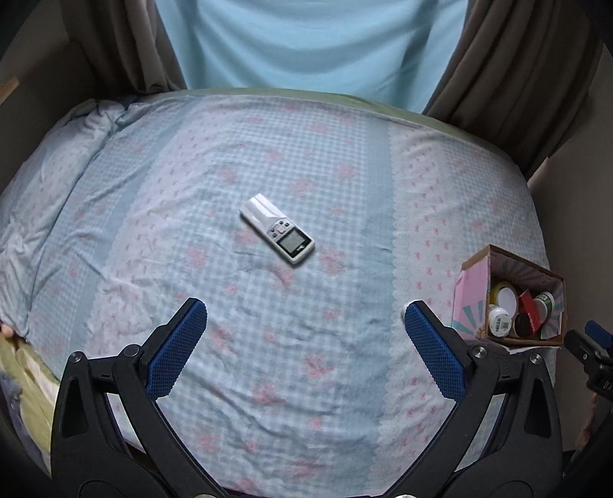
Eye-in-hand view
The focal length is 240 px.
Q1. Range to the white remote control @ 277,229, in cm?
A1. Close to 42.7 centimetres.

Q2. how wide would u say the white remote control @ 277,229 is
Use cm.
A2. About 5.7 centimetres, judging by the image.

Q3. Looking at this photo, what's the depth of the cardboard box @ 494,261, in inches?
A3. 14.2 inches.

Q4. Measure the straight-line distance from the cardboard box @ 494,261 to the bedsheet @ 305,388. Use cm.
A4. It's about 42.4 centimetres.

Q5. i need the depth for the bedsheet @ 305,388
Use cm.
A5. Its depth is about 31.5 centimetres.

